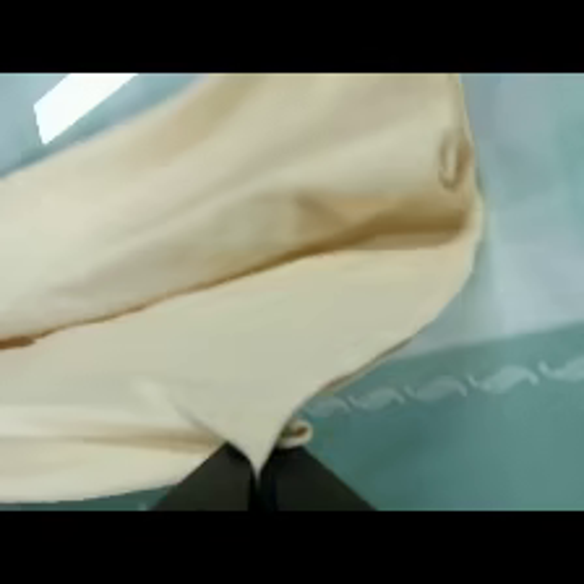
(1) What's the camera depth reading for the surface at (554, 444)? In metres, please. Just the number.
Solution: 0.279
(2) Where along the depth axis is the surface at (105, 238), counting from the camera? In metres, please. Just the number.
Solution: 0.359
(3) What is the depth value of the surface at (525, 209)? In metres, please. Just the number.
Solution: 0.274
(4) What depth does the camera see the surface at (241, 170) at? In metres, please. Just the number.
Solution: 0.323
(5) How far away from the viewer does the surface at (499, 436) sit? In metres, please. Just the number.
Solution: 0.294
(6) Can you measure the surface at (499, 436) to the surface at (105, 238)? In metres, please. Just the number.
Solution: 0.244
